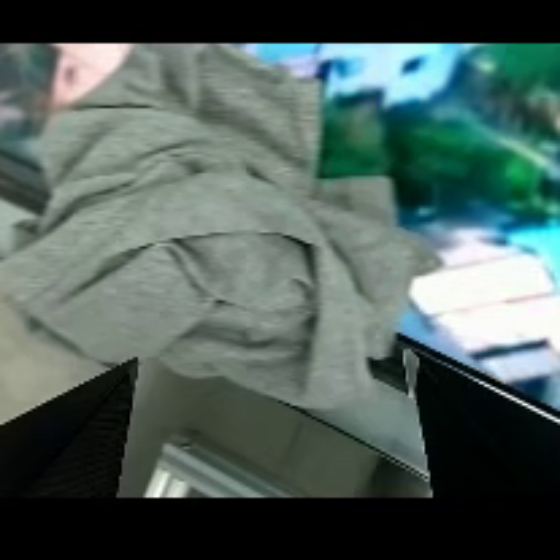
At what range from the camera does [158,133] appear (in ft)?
1.209

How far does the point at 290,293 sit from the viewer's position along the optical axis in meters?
0.357

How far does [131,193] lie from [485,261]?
0.202 meters

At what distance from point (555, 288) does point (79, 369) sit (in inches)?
11.83

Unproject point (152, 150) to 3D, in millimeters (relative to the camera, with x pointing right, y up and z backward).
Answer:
(-72, 73, -366)

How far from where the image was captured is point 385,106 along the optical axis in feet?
1.217

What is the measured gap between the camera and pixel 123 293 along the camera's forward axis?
1.210 ft

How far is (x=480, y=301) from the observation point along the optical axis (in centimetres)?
37.1

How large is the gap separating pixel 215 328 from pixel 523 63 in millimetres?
224

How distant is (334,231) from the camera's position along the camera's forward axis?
0.363m

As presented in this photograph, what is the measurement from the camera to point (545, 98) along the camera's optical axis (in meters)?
0.351

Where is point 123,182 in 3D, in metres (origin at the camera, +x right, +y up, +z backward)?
(-0.089, 0.055, -0.366)

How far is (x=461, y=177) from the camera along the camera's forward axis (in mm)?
365

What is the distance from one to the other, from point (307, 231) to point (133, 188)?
101 mm

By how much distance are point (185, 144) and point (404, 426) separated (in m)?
0.208

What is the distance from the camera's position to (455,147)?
1.196 feet

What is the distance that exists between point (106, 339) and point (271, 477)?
0.136 meters

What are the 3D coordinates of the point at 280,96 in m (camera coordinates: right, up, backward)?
(0.000, 0.107, -0.378)
